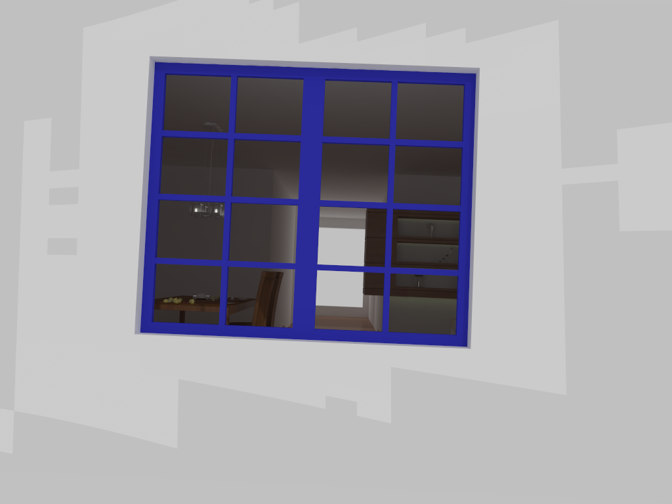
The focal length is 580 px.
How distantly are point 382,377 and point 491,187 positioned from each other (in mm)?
1105

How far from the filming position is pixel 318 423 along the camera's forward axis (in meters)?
2.92

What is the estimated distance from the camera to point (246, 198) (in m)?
3.05

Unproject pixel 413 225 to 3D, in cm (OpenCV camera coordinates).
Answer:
(107, -37, 808)

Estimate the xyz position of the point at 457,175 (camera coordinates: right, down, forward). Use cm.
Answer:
(168, -106, 808)

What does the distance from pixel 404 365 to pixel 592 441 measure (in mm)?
1005

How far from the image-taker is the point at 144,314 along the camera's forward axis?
9.96 ft

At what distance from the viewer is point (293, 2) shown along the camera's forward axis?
118 inches

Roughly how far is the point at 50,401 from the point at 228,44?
2029mm

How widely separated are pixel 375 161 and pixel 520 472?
16.4 ft

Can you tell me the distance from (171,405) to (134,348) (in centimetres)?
34

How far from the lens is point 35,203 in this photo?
298cm

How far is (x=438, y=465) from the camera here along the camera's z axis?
9.51 ft

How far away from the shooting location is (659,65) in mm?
2963

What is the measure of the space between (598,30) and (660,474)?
2253 millimetres

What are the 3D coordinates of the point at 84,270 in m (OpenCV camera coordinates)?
(-1.28, 0.10, 2.96)

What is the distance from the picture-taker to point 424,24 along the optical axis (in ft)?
9.81

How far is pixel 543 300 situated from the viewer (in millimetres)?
2924
